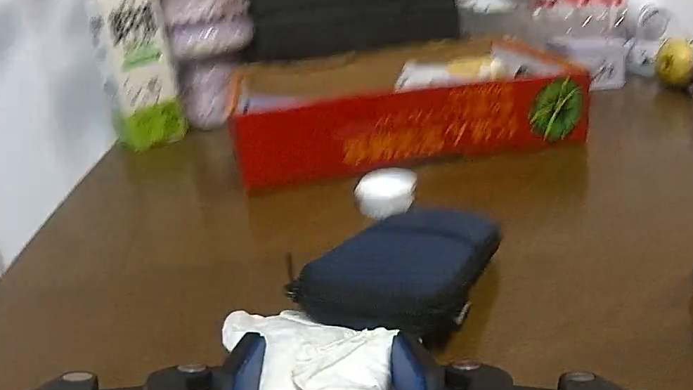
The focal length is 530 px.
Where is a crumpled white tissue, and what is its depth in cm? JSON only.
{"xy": [315, 383], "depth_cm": 13.1}
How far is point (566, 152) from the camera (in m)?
0.442
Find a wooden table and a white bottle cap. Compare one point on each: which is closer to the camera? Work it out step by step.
Wooden table: pixel (578, 238), depth: about 30.9 cm
White bottle cap: pixel (386, 189), depth: about 37.2 cm
Compare the depths: 30.9 < 37.2
Closer: wooden table
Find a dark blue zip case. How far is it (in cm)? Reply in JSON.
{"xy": [402, 270], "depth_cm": 23.5}
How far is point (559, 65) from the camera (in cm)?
47.3
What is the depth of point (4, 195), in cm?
79.8
